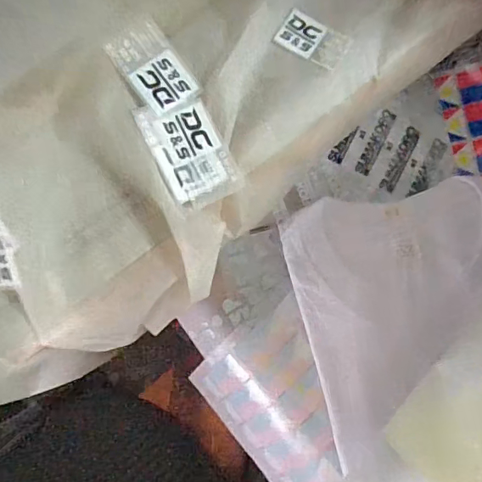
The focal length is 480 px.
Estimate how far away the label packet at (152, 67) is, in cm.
33.6
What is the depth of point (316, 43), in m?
0.341
